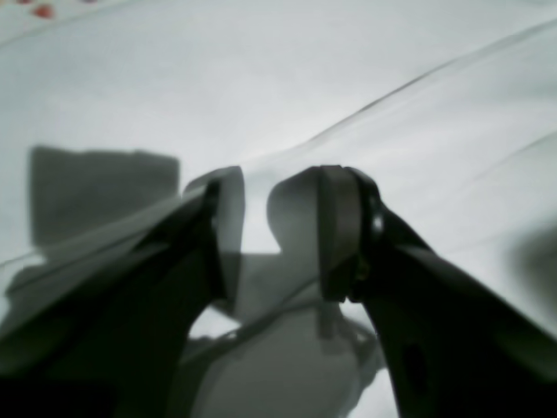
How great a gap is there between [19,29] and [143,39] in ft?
0.137

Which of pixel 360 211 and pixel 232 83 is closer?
pixel 360 211

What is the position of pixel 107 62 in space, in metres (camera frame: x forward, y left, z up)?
(0.116, 0.062, 0.053)

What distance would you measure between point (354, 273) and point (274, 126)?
64 millimetres

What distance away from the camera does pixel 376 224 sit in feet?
0.274

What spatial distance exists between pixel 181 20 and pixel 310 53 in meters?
0.049

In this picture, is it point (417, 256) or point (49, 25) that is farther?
point (49, 25)

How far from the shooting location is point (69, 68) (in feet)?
0.379

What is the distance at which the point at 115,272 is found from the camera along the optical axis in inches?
2.67

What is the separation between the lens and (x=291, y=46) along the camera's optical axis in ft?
0.393

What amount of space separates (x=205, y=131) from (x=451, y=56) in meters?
0.099

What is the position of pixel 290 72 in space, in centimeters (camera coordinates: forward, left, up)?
(12.1, -0.5, 5.2)

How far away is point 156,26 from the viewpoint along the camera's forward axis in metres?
0.116

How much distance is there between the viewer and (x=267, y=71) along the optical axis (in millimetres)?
121

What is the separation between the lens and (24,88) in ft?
0.376

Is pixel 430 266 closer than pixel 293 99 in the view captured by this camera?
Yes

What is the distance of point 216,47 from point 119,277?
0.091 m

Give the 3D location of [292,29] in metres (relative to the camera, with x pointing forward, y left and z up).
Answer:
(0.119, -0.005, 0.067)

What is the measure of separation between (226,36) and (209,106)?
2.6 centimetres

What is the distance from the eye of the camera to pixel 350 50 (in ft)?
0.396

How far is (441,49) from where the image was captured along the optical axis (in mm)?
121
